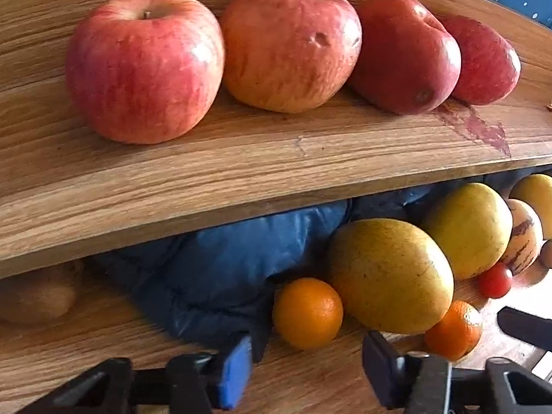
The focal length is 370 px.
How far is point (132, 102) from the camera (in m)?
0.101
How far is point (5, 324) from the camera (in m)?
0.134
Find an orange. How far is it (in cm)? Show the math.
Position in the image: (309, 309)
Edges: (272, 313), (343, 313)
Size in pixels = 343 - 272 = 71 px
Physical size ≈ 3.2 cm
Distance from the camera = focal length * physical size / size in pixels = 370 * 3.2 / 71 = 16.7 cm
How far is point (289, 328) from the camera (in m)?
0.160
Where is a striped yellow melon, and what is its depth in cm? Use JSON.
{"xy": [525, 242], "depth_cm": 21.6}
